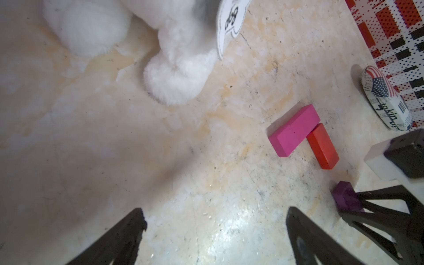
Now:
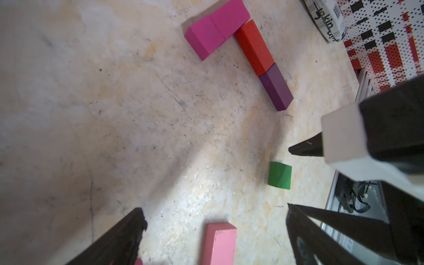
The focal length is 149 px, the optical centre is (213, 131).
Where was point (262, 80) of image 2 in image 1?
[325, 172]
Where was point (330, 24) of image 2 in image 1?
[394, 117]
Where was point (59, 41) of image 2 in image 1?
[197, 149]
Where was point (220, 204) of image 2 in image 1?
out of view
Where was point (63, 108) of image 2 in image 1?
[191, 197]
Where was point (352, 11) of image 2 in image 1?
[417, 97]
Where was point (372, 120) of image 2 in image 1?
moved
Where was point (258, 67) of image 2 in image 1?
[323, 161]
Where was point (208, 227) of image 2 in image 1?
out of view
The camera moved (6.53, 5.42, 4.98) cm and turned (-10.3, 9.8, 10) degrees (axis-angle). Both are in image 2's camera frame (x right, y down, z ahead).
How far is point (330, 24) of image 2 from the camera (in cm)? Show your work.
In image 1: (394, 117)
Lens distortion: small, but non-square pixels can throw off triangulation
Depth by eye: about 29.4 cm
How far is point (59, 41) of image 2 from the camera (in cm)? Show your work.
In image 1: (197, 149)
Lens distortion: small, but non-square pixels can throw off triangulation
Depth by eye: about 10.4 cm
